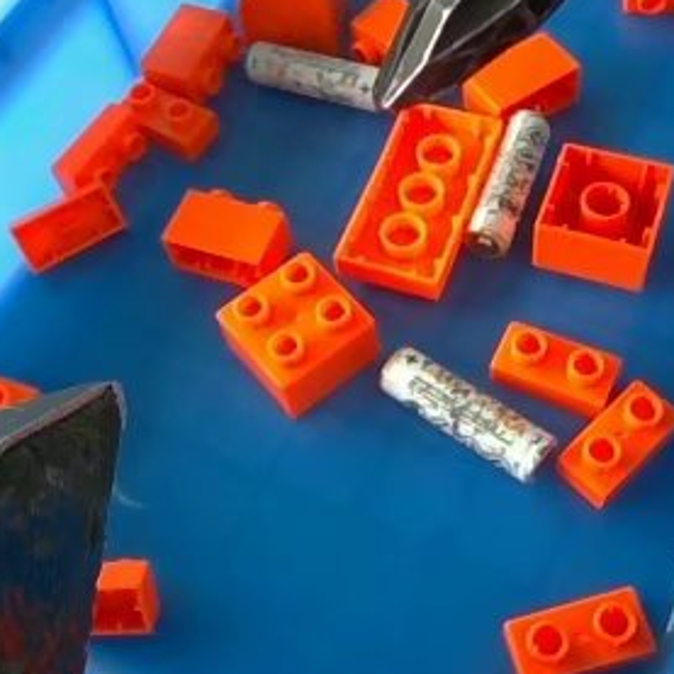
The orange brick at <302, 334> is roughly 30 millimetres across.
Looking through the camera, the silver-grey battery at <427, 385> is about 236 millimetres away.
In the real scene, the orange brick at <302, 334> and the silver-grey battery at <427, 385> are separated by 34 millimetres, point to point.
